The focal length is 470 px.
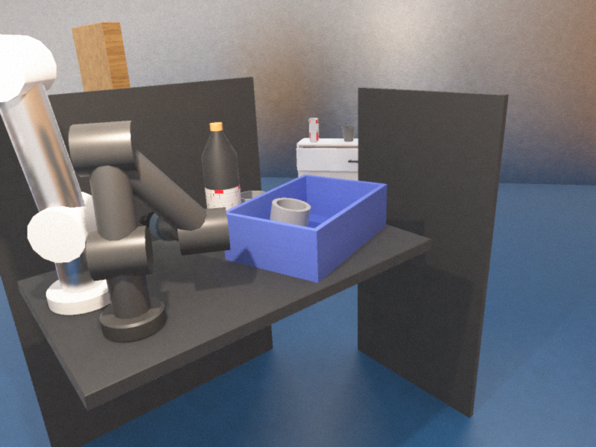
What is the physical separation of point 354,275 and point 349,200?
339 mm

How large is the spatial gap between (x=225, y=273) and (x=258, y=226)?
136 millimetres

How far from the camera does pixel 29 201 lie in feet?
4.272

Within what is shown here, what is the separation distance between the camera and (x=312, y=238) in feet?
3.233

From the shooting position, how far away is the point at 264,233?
1.054 m

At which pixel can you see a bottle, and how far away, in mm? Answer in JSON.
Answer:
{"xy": [220, 170], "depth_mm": 1144}

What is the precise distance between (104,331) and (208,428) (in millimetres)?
947

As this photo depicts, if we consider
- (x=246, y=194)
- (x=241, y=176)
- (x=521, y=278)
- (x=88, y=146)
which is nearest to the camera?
(x=88, y=146)

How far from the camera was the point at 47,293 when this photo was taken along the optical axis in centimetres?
95.1

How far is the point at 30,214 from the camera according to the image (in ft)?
4.302

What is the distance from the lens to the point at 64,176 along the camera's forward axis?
2.891ft

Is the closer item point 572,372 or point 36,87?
point 36,87

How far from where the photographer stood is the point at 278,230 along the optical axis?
1.029 m

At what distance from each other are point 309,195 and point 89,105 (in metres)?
0.677

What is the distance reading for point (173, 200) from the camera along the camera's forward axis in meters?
0.862

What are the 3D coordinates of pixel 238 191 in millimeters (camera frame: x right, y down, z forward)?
(-151, -82, 1190)

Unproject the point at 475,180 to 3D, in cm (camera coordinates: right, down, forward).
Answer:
(51.9, -12.5, 137.8)

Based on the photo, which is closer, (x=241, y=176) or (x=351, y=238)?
(x=351, y=238)
